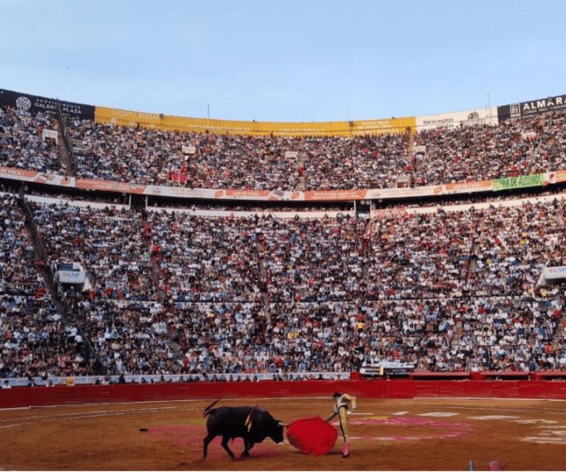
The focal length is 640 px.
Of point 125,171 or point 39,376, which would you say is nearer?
point 39,376

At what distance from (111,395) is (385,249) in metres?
23.0

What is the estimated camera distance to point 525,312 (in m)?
38.8

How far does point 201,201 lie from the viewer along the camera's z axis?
52.5 meters

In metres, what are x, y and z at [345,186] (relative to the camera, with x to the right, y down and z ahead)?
(5.22, -4.10, 53.44)

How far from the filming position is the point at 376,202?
175 feet

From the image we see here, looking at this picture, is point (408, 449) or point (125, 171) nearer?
point (408, 449)

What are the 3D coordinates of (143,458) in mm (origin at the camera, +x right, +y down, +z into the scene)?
(-3146, 5020, 14477)

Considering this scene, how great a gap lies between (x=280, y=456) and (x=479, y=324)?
27881mm

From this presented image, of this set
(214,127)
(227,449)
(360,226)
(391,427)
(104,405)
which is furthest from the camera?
(214,127)

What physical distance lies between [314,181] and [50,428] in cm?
3643

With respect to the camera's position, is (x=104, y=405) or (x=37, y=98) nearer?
(x=104, y=405)

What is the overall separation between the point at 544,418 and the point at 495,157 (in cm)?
3264

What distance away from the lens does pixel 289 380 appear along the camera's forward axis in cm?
3772

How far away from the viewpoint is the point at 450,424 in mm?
20609

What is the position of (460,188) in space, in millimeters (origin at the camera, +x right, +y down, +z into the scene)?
(13742, -3672, 49719)

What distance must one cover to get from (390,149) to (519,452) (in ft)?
149

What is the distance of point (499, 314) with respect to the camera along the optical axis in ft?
129

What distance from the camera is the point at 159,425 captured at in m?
21.9

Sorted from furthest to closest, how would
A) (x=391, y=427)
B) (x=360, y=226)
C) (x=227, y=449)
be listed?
(x=360, y=226)
(x=391, y=427)
(x=227, y=449)

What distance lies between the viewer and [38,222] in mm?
43344

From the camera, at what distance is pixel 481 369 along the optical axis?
36562 millimetres

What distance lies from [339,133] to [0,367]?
38.8 m
